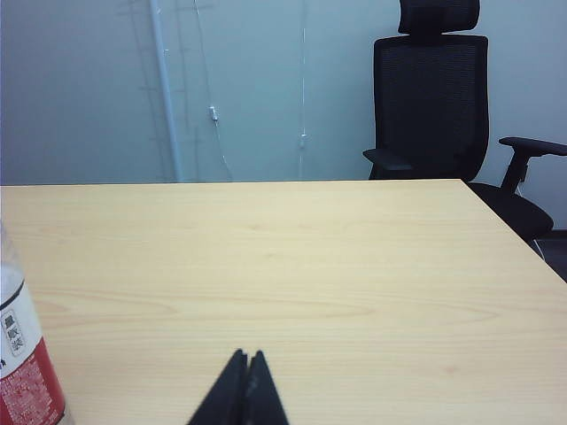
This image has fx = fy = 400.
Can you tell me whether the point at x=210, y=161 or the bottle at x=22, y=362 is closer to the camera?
The bottle at x=22, y=362.
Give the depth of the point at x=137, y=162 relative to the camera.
1974 mm.
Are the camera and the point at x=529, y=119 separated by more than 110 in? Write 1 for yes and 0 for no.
0
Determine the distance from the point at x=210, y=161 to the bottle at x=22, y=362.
1785 mm.
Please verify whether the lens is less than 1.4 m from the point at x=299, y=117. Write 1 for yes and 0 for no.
0
